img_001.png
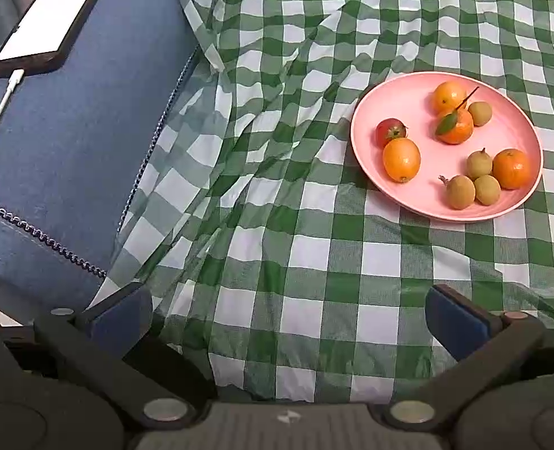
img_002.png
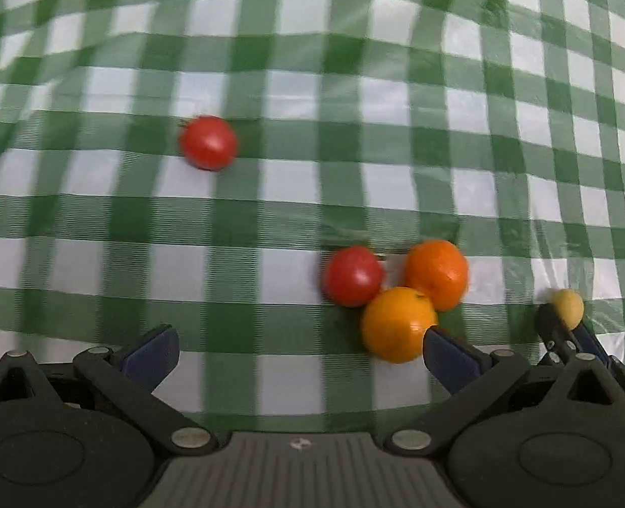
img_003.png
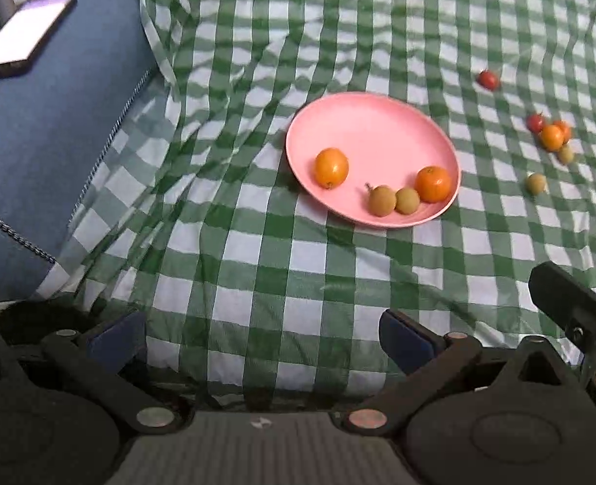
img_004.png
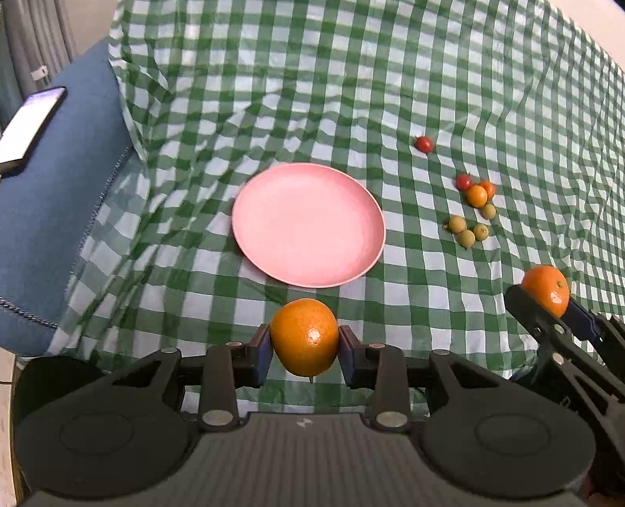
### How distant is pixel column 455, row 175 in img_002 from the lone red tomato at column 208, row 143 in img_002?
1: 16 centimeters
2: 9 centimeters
1

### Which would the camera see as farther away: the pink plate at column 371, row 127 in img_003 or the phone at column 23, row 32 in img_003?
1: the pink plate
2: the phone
1

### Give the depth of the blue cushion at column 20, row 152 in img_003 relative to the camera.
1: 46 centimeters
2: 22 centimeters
2

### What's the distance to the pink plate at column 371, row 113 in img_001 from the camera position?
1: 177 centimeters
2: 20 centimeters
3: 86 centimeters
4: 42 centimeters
4

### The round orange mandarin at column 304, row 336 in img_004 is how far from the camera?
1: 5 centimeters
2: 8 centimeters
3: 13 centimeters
3

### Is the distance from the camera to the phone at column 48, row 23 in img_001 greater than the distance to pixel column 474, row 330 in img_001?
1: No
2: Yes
2

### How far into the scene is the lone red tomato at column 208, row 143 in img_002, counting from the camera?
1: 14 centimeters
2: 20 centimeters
2

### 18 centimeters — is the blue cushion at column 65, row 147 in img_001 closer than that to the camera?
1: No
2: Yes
1

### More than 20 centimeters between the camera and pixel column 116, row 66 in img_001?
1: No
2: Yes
2

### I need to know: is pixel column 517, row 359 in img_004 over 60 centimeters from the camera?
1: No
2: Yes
1

